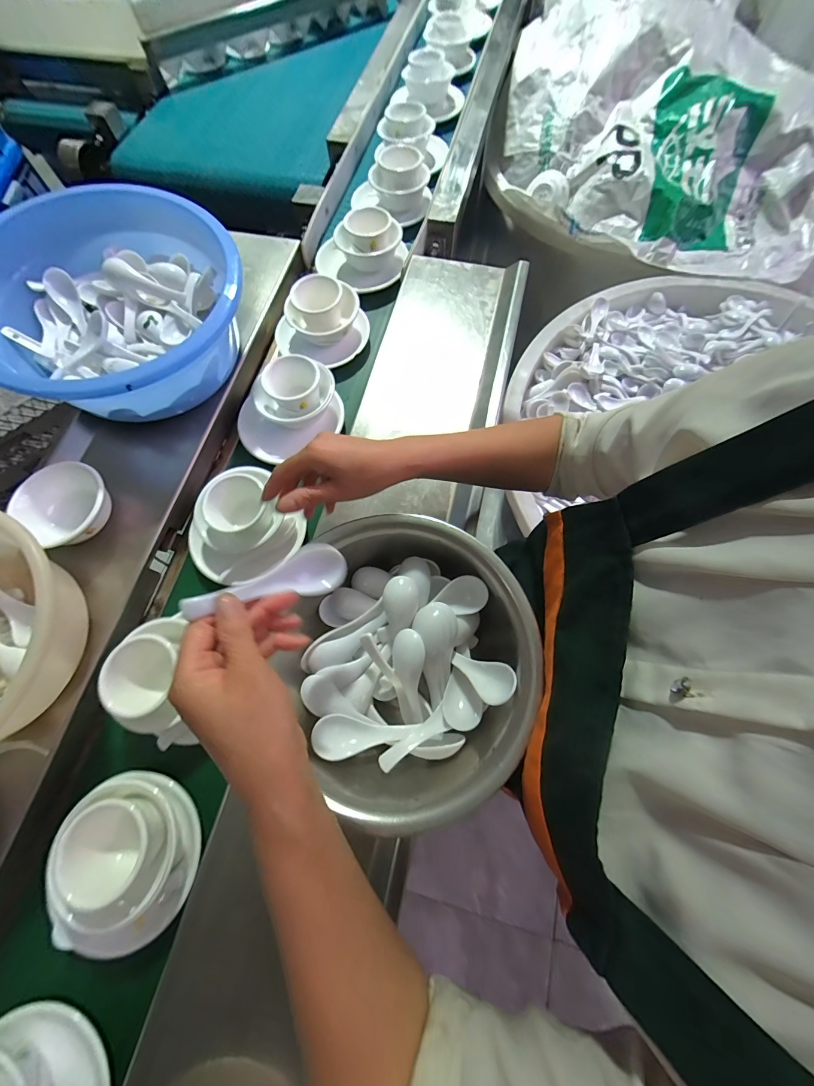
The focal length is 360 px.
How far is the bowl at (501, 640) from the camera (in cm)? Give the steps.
Edge pixels: (420, 514), (420, 833)
Actual size: about 29.6 cm
Size in the image = 833 - 514 = 319 px
Depth = focal length * actual size / size in the image = 360 * 29.6 / 319 = 33.4 cm
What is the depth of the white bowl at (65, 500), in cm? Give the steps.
Edge pixels: (97, 471), (34, 537)
Actual size: about 11.3 cm
Size in the image = sqrt((97 - 34)^2 + (537 - 471)^2) = 91 px
Depth = focal length * actual size / size in the image = 360 * 11.3 / 91 = 44.7 cm
